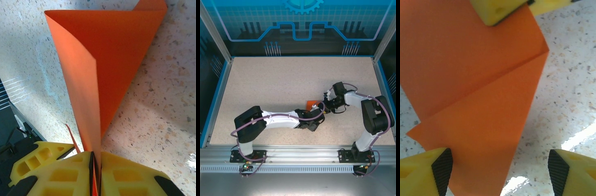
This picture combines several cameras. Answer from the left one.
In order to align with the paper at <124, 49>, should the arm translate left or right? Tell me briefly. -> Right, I think.
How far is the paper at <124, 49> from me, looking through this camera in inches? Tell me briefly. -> 3.0 inches.
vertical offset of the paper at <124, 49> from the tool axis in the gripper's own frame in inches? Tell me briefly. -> 2.4 inches up.
